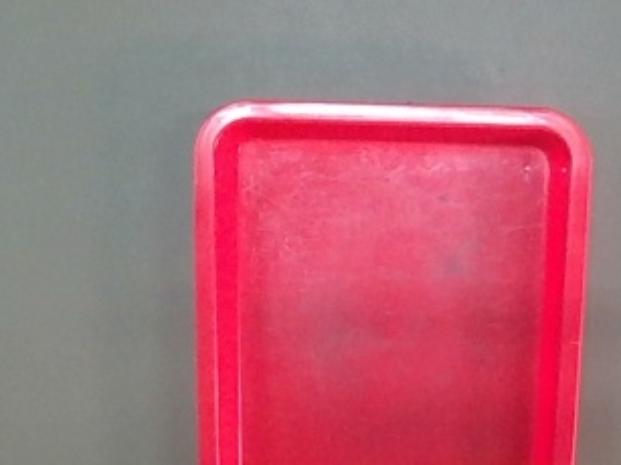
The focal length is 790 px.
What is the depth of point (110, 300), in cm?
56.5
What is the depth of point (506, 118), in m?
0.521
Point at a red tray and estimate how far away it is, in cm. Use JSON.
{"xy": [393, 251], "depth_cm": 55.6}
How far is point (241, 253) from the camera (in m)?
0.558
